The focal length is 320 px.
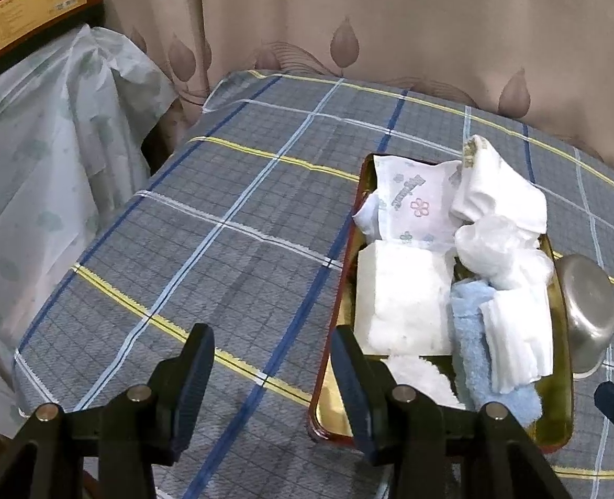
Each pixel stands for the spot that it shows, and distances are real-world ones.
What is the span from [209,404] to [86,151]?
0.637 meters

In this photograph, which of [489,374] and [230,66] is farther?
[230,66]

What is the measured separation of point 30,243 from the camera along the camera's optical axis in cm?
49.1

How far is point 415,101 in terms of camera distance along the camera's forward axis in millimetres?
435

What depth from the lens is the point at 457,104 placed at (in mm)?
433

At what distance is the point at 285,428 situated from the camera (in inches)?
7.17

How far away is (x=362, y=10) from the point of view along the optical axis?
15.11 inches

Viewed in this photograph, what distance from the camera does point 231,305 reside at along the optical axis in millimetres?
238

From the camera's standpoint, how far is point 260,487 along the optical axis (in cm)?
15.4

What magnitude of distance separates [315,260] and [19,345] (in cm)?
29.1

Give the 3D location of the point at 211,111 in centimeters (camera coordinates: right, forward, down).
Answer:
(-14.8, 46.1, -22.1)

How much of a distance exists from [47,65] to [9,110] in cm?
12.4

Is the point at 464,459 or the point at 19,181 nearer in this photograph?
the point at 464,459

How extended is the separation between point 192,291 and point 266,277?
60 mm

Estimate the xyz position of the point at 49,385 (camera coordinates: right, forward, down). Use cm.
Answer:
(-20.3, 17.9, 11.2)

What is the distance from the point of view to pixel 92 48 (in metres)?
0.478

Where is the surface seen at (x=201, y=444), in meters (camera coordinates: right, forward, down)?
(-0.063, 0.169, 0.124)

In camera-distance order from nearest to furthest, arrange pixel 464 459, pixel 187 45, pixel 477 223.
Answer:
pixel 464 459 → pixel 477 223 → pixel 187 45

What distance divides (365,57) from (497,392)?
0.490 meters

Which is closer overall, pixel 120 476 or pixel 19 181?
pixel 120 476

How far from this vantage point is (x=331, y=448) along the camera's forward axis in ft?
0.572

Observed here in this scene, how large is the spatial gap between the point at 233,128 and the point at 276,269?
8.95 inches

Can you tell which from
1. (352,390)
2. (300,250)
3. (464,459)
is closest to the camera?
(464,459)
